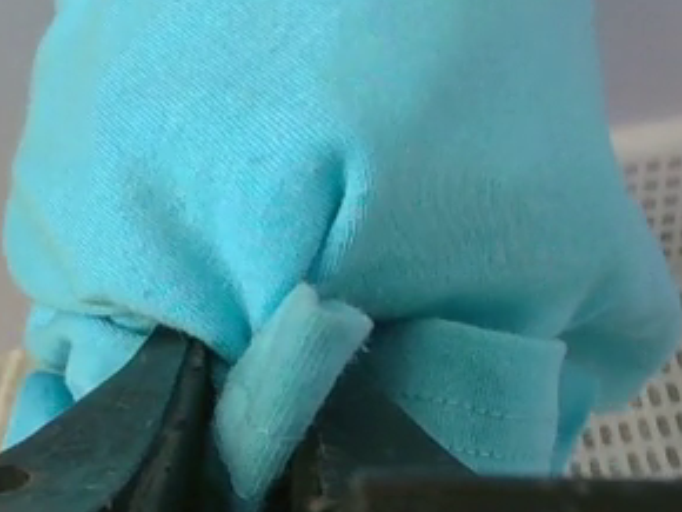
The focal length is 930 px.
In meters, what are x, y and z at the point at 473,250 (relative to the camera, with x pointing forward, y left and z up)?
(0.127, -0.018, 0.001)

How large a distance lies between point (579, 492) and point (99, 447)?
2.30 inches

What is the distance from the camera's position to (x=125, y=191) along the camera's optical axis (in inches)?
4.78

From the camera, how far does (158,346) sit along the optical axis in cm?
11.3

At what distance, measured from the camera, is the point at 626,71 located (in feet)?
1.292

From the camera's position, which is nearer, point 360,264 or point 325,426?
point 325,426

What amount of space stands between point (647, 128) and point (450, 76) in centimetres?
33.6

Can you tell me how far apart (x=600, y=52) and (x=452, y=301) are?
0.924 feet

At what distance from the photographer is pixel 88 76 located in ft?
0.430

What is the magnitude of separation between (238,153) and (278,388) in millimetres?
36

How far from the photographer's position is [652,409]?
19.38 inches

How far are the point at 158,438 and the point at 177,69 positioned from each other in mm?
59

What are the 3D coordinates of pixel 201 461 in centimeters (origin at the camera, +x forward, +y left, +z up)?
(8.8, 1.3, -1.9)

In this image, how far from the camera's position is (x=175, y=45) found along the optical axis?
127 mm

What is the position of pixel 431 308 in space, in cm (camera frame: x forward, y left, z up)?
(12.7, -1.2, -0.7)

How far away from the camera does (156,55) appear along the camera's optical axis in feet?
0.417

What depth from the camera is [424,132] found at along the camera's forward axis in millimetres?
124

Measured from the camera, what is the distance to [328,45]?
125 millimetres

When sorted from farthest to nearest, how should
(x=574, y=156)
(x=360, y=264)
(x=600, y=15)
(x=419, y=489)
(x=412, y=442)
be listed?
(x=600, y=15)
(x=574, y=156)
(x=360, y=264)
(x=412, y=442)
(x=419, y=489)

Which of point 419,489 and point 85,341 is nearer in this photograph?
point 419,489

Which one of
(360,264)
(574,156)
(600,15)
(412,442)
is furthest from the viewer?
(600,15)

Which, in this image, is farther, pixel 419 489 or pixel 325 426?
pixel 325 426

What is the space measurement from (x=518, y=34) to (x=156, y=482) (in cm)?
9.6
